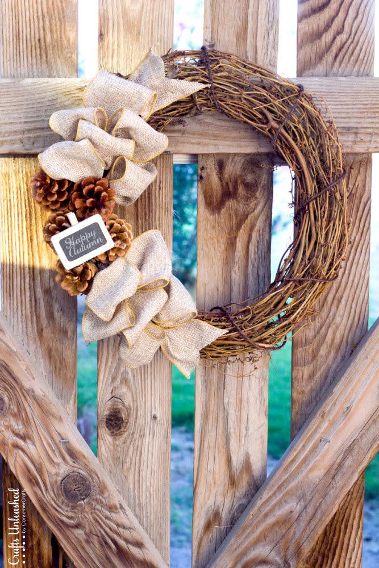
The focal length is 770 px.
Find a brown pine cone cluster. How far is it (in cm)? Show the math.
Pixel: (83, 209)
Opposite edges: (65, 179), (90, 288)
Size in pixels = √((90 − 65)² + (288 − 179)²) = 112 px
True size ≈ 16.2 cm
Depth = focal length × true size / size in pixels = 770 × 16.2 / 112 = 111.4 cm
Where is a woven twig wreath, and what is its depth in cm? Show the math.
Pixel: (308, 197)
Opposite edges: (252, 63), (283, 343)
Size in pixels = √((283 − 252)² + (343 − 63)²) = 282 px
True size ≈ 42.6 cm
Depth = focal length × true size / size in pixels = 770 × 42.6 / 282 = 116.3 cm
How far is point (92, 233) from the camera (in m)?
1.10
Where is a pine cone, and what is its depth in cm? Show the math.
Pixel: (118, 238)
Opposite edges: (111, 262), (122, 218)
Size in pixels = √((122 − 111)² + (262 − 218)²) = 45 px
True size ≈ 6.5 cm
Depth = focal length × true size / size in pixels = 770 × 6.5 / 45 = 111.2 cm
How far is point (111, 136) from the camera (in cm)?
110.5
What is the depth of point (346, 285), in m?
1.27
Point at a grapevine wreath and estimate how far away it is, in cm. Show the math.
Pixel: (145, 258)
Opposite edges: (179, 367), (192, 51)
Size in pixels = √((192 − 179)² + (367 − 51)²) = 316 px
True size ≈ 47.2 cm
Depth = focal length × true size / size in pixels = 770 × 47.2 / 316 = 115.0 cm
